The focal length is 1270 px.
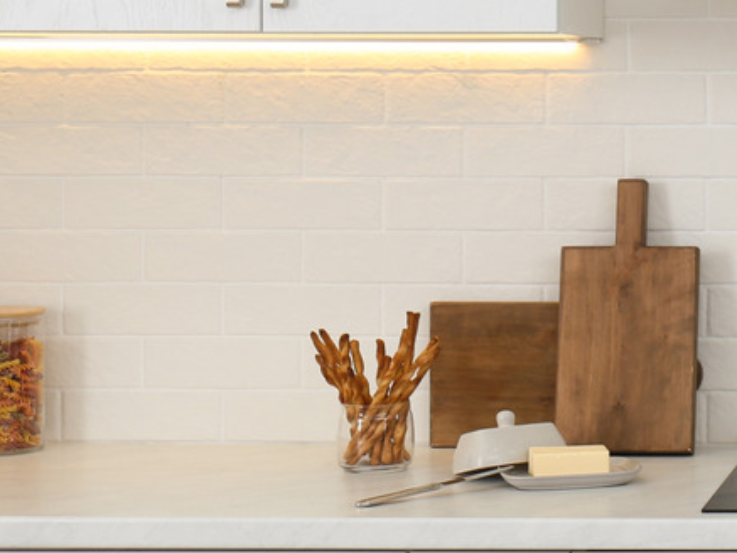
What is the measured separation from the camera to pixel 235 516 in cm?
177

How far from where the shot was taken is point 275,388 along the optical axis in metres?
2.43

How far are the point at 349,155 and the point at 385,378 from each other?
0.51 meters

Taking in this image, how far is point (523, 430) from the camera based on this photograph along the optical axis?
6.65 feet

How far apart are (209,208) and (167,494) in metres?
0.68

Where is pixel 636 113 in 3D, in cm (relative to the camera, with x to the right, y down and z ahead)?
(50, -30, 237)

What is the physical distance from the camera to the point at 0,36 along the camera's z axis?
2.17m

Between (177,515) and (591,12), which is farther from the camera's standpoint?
(591,12)

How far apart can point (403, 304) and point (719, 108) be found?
69 centimetres

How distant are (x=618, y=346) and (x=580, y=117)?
0.44 m

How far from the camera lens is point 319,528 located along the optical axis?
1.75m

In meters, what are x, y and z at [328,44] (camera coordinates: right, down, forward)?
(-0.07, -0.43, 2.40)

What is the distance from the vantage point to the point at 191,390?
8.04 feet

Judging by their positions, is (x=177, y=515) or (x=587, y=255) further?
(x=587, y=255)

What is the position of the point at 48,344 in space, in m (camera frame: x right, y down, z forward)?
(-0.61, 0.13, 2.47)

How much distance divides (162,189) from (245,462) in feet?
1.84

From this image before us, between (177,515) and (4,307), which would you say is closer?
(177,515)

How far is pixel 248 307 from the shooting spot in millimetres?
2433

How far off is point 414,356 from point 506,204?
337 millimetres

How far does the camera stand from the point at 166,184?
244 cm

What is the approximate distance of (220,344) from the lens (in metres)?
2.44
